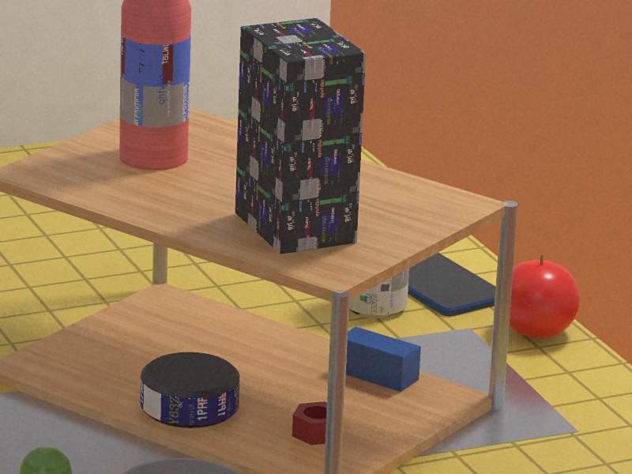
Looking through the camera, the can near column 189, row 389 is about 2.5 m away.
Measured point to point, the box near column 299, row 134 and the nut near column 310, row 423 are 0.3 m apart.
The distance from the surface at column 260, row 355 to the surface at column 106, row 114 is 0.6 m.
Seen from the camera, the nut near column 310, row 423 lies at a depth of 2.5 m.
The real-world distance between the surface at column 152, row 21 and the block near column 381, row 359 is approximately 0.4 m.
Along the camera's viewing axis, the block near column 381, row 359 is 2.6 m out.
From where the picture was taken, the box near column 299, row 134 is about 2.3 m away.
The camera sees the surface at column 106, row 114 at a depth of 3.1 m.
